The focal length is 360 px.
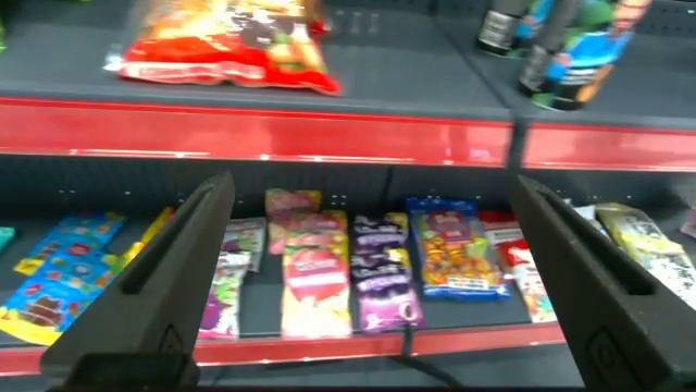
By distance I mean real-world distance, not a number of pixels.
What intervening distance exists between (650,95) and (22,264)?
935mm

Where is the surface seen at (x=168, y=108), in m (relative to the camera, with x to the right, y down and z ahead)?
(-0.137, -0.072, 0.274)

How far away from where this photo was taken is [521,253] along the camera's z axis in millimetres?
709

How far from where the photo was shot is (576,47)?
0.986 ft

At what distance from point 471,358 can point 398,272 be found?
1.642 feet

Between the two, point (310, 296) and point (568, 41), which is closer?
point (568, 41)

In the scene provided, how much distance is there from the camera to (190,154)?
0.280 m

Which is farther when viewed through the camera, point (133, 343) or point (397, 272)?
point (397, 272)

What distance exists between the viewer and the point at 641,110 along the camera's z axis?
1.173ft

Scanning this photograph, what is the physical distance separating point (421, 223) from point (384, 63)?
1.368ft

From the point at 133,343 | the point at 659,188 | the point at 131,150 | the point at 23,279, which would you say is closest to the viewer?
the point at 133,343

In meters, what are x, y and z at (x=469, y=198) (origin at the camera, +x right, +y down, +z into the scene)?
(0.275, -0.010, 0.813)

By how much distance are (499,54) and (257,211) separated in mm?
530

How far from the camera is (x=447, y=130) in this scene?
30.9 centimetres

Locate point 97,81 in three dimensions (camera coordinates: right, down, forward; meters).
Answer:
(-0.198, -0.097, 0.284)

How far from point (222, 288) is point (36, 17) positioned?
41.3 centimetres

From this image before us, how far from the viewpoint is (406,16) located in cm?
50.3

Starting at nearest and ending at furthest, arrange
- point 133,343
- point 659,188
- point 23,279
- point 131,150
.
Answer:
point 133,343
point 131,150
point 23,279
point 659,188

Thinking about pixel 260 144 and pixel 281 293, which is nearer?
pixel 260 144

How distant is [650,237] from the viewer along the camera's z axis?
828 mm

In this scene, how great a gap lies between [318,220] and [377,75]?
423 millimetres

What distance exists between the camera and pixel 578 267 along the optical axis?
90mm

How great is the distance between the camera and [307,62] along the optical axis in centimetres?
30.0
